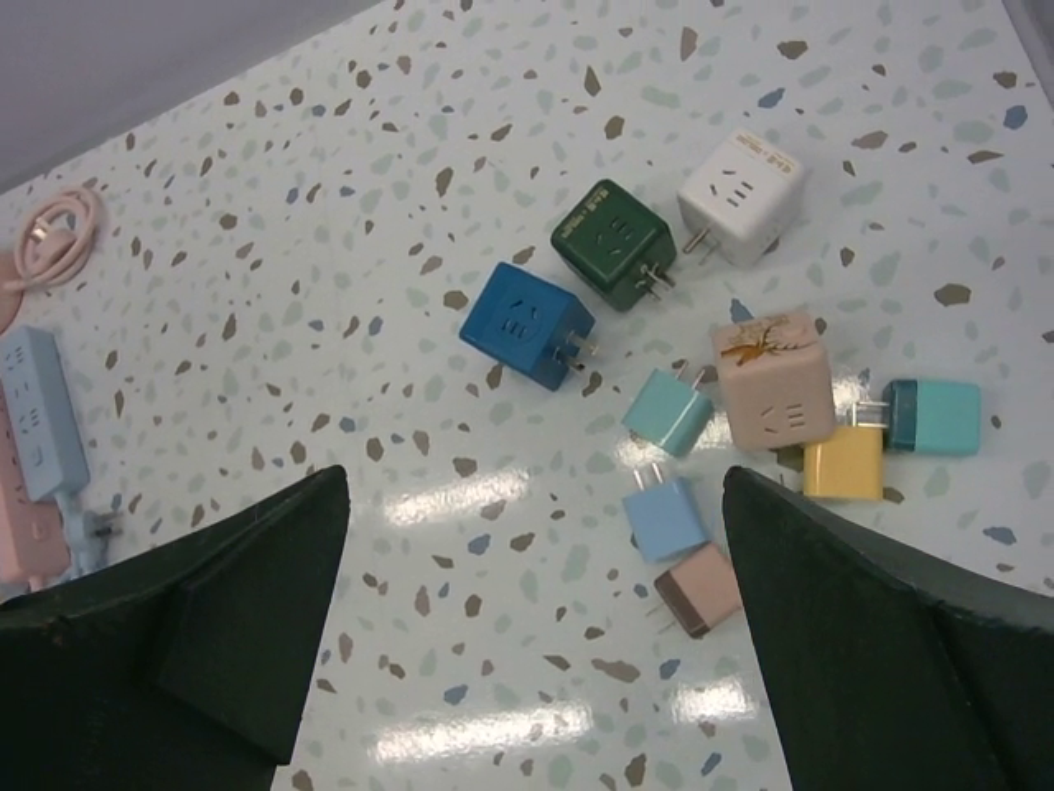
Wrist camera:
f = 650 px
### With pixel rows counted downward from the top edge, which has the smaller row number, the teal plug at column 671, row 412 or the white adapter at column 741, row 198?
the white adapter

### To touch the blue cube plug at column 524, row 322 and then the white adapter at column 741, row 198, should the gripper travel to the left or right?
right

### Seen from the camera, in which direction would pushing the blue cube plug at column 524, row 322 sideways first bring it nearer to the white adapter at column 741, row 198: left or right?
right

